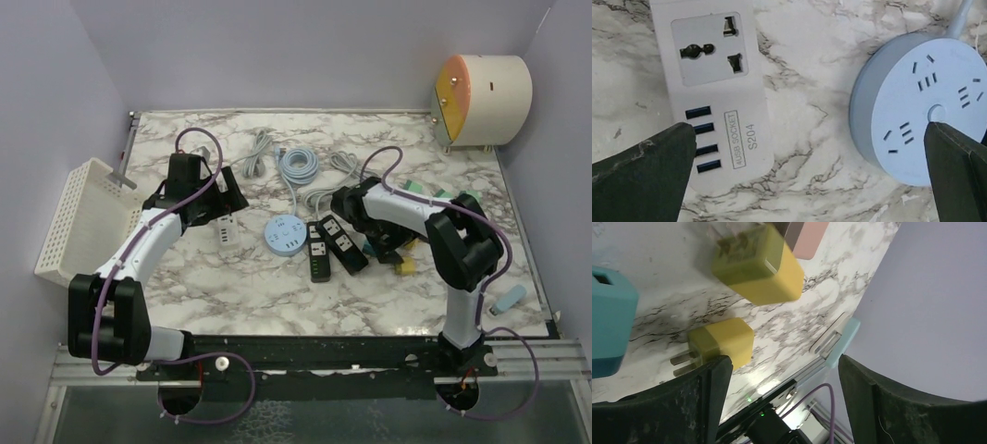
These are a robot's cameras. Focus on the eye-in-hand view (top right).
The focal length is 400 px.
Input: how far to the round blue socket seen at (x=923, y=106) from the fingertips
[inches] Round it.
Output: That's about 6 in.
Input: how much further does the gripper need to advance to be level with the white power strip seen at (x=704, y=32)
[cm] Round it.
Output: 6 cm ahead.
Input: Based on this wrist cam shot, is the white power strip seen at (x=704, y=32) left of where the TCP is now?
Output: Yes
